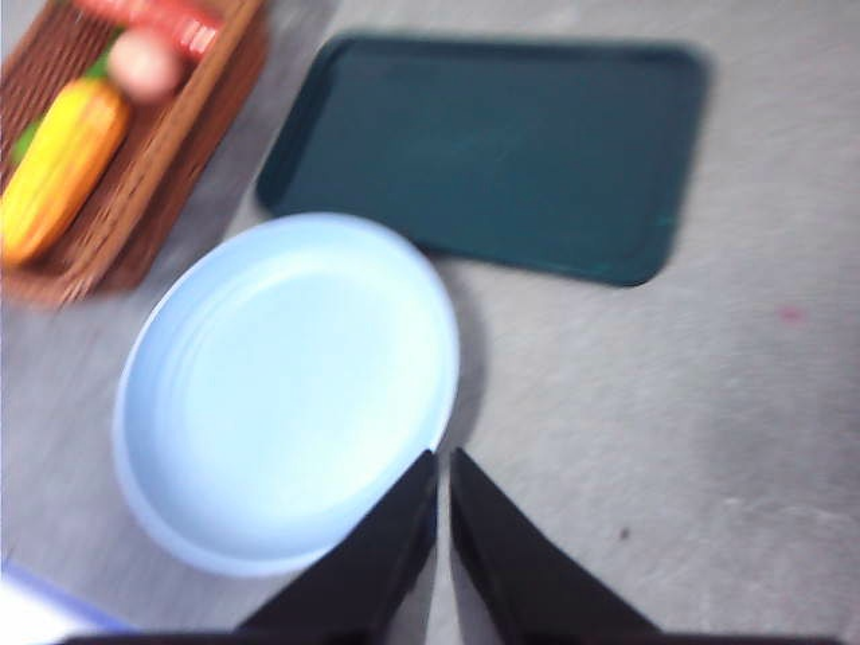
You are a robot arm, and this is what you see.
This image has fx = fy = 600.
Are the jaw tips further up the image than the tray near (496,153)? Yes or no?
no
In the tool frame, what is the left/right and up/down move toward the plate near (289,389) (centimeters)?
left by 8.7 centimeters and down by 9.0 centimeters
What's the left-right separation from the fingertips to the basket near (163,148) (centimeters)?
left by 16.6 centimeters
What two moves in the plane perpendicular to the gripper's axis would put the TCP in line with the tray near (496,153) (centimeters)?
right by 3.4 centimeters and up by 3.3 centimeters
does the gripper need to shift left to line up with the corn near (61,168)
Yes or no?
yes
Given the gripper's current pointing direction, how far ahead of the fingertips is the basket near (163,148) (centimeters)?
27.3 centimeters
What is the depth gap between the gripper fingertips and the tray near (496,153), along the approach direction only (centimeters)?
28.0 centimeters
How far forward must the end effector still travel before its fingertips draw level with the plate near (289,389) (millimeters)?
205 millimeters
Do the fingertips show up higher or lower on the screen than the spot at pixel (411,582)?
higher
